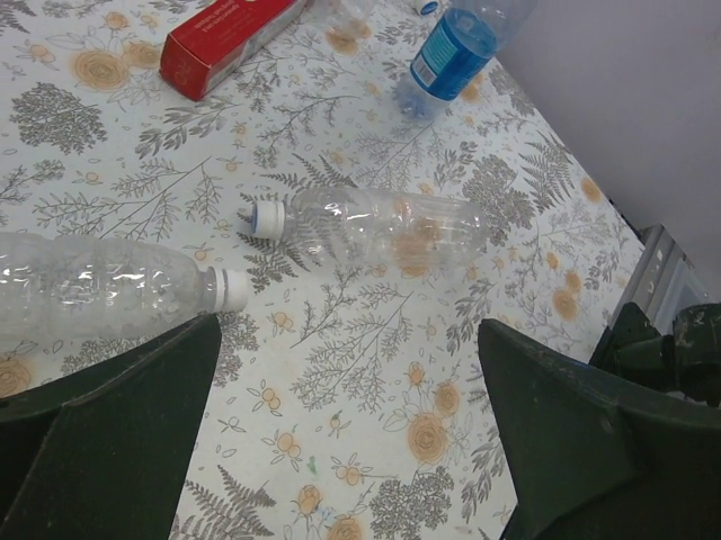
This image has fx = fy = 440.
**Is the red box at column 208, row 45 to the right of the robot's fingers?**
No.

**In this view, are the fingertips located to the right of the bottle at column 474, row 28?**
No.

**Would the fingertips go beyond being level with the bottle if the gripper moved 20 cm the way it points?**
No.

